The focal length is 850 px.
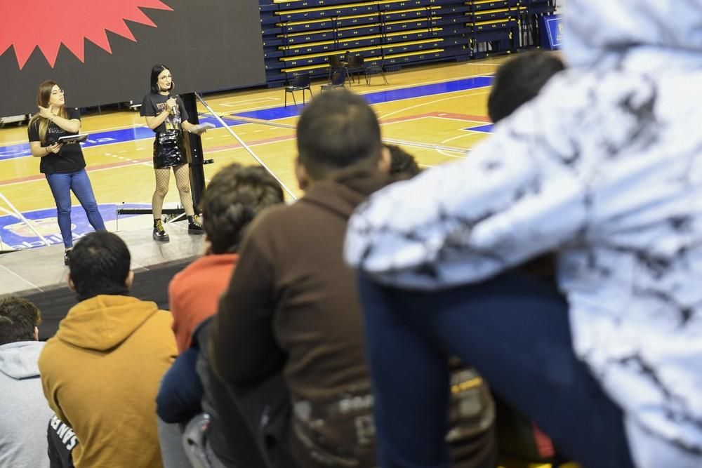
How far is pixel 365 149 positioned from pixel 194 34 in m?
5.66

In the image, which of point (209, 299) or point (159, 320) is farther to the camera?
point (159, 320)

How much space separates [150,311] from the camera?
242 centimetres

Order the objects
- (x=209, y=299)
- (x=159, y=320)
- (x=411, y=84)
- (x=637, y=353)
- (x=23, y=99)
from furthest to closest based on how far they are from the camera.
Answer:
(x=411, y=84) > (x=23, y=99) > (x=159, y=320) > (x=209, y=299) > (x=637, y=353)

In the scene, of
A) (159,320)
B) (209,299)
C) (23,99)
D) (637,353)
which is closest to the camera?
(637,353)

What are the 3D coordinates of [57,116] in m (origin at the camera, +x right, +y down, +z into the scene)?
(-2.23, -0.90, 6.43)

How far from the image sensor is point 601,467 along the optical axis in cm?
89

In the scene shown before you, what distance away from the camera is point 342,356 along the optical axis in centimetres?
135

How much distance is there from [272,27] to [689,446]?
1979 cm

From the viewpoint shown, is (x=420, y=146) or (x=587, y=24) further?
(x=420, y=146)

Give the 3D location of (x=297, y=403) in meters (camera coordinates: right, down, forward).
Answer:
(-0.09, 0.28, 1.39)

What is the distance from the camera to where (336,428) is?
1.35 meters

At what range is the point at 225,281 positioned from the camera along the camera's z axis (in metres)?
1.88

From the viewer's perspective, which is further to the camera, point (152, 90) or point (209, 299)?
point (152, 90)

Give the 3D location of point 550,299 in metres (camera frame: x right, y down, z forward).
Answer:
(0.22, 0.07, 0.91)

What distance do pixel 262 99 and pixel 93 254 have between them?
52.3 feet

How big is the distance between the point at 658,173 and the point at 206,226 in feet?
4.19

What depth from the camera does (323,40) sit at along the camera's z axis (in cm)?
2034

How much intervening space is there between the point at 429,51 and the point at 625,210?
69.3 feet

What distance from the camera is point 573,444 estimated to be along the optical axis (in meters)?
0.91

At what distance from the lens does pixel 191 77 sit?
6.80 m

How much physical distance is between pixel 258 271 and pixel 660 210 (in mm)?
625

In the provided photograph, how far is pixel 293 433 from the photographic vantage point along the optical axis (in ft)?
4.72
